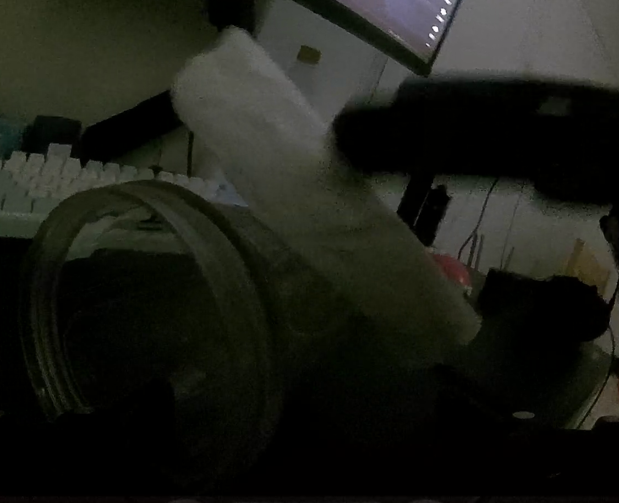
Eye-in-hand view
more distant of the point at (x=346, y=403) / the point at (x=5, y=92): The point at (x=5, y=92)
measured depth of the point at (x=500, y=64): 0.917 metres
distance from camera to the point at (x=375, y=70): 0.742 metres
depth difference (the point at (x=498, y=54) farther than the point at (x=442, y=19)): 0.447 metres
